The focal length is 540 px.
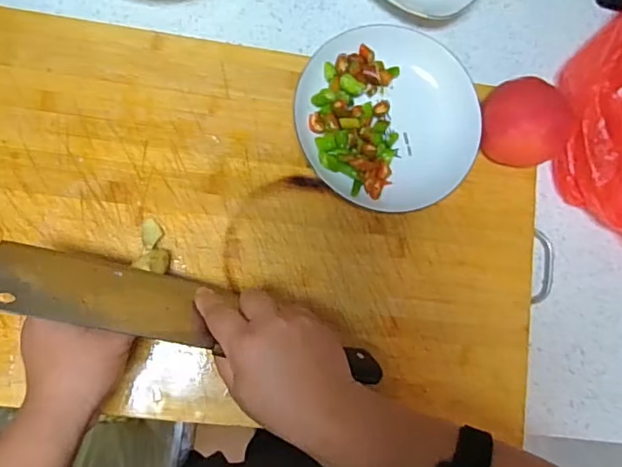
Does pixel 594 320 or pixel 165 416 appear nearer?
pixel 165 416

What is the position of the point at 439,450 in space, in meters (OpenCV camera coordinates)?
(0.078, 0.132, 0.328)

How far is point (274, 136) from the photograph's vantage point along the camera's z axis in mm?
510

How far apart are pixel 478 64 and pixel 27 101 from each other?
1.467 ft

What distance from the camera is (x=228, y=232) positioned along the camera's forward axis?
491 mm

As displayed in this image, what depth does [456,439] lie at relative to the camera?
33.4 centimetres

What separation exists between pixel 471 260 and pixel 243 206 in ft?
0.75

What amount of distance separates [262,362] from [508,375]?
0.28 m

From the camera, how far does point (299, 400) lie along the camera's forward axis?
1.122ft

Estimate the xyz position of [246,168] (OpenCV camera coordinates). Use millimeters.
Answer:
(-60, -61, 503)

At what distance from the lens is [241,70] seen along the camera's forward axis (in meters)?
0.52

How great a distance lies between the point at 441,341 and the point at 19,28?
1.595 ft

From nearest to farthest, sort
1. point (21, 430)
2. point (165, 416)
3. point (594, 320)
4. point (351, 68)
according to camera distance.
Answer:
point (21, 430) < point (165, 416) < point (351, 68) < point (594, 320)

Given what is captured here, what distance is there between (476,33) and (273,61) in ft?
0.74

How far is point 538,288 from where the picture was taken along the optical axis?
1.803 ft

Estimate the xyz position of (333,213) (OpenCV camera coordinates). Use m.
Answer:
(0.021, -0.018, 0.508)

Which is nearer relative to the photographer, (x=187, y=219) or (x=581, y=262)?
(x=187, y=219)

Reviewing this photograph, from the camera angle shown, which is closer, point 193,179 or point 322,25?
point 193,179

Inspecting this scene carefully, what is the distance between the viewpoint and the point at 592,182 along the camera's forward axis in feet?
1.72

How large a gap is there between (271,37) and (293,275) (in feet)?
0.80

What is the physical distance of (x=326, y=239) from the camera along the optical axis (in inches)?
19.82

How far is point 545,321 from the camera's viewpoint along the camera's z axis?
1.803 ft

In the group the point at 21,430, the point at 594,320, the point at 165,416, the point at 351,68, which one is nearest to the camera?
the point at 21,430
